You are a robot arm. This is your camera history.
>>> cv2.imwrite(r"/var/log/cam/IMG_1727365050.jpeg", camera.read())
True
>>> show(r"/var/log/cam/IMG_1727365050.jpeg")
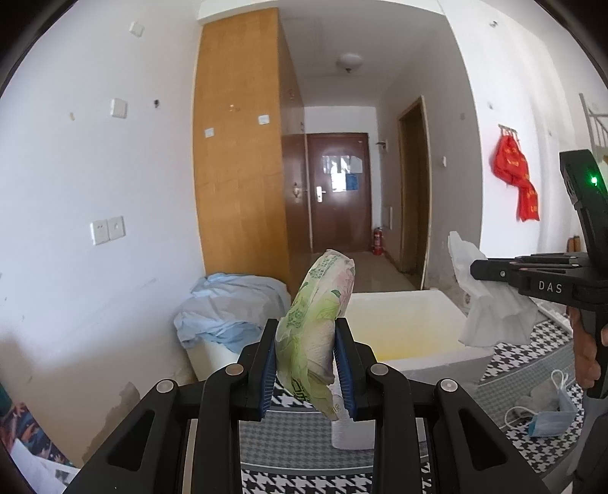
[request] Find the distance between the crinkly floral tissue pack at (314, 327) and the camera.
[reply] approximately 4.0 inches
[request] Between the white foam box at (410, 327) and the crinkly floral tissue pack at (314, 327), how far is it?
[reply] approximately 11.3 inches
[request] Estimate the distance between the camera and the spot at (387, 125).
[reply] approximately 108.1 inches
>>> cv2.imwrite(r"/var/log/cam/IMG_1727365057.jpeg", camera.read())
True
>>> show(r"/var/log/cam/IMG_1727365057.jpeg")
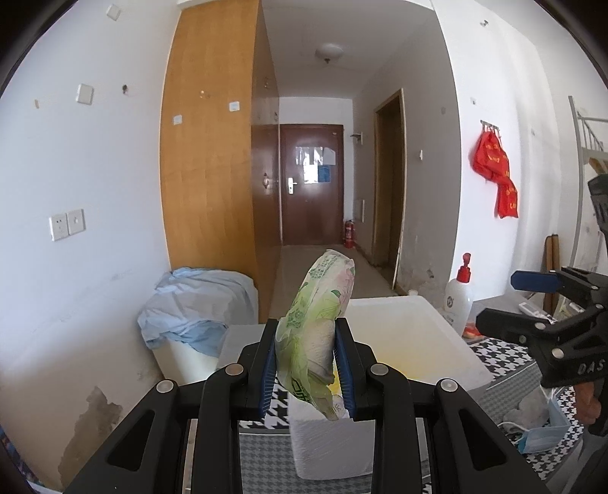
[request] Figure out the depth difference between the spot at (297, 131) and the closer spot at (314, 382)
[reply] approximately 125.6 inches
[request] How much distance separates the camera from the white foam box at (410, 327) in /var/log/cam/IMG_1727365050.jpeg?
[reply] approximately 13.0 inches
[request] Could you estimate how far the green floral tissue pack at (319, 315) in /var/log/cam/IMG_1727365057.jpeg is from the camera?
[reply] approximately 4.3 inches
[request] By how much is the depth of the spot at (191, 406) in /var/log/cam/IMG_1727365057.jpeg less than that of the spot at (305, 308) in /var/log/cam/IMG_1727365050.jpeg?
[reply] 1.9 inches
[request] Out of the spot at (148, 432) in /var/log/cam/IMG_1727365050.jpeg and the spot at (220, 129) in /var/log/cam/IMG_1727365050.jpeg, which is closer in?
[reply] the spot at (148, 432) in /var/log/cam/IMG_1727365050.jpeg
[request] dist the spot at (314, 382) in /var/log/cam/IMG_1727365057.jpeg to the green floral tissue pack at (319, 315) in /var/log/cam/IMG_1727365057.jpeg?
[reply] approximately 1.2 inches
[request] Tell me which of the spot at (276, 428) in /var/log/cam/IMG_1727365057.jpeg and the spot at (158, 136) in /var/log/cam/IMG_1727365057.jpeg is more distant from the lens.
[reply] the spot at (158, 136) in /var/log/cam/IMG_1727365057.jpeg
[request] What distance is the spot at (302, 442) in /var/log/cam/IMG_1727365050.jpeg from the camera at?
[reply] approximately 10.0 inches
